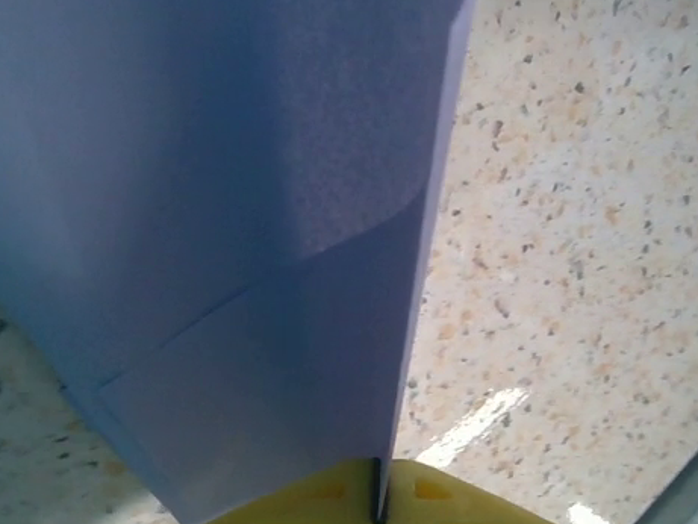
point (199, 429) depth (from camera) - 10 cm
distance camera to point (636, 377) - 17 cm
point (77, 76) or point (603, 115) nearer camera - point (77, 76)
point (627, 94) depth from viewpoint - 14 cm
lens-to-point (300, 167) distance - 10 cm
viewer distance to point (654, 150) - 15 cm
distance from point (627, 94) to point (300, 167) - 9 cm
